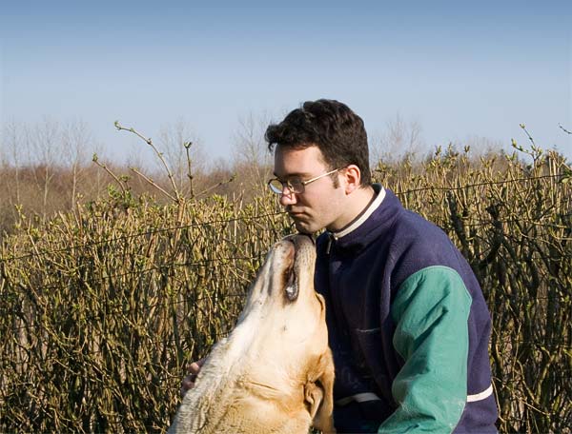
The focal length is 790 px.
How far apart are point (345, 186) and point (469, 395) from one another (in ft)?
2.89

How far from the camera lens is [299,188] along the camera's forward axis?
299 centimetres

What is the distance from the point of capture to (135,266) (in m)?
6.02

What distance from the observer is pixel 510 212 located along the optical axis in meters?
4.55

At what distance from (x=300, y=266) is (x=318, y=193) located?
379 millimetres

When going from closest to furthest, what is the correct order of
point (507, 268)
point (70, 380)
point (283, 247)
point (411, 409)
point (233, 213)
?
point (411, 409) < point (283, 247) < point (507, 268) < point (233, 213) < point (70, 380)

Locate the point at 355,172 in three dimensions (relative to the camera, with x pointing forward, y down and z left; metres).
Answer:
(3.01, -0.17, -0.26)

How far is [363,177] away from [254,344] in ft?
2.72

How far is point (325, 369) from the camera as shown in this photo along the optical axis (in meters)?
2.76

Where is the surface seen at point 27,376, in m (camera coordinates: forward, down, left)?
(6.96, 1.41, 2.28)

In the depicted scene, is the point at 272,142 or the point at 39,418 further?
the point at 39,418

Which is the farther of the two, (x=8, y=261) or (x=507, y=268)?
(x=8, y=261)

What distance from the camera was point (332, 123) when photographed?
3.02 m

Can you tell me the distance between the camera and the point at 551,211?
14.6 feet

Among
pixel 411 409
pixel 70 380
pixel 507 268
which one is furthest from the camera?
pixel 70 380

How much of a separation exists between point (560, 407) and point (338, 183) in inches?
101

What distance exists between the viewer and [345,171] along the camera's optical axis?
9.82 feet

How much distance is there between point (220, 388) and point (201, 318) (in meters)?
3.22

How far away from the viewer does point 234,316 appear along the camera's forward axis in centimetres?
561

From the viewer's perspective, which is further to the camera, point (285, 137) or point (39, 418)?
point (39, 418)

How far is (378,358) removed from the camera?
2.76 meters

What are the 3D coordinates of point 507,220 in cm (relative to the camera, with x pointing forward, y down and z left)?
(457, 2, -128)

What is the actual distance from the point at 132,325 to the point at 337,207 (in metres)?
3.49
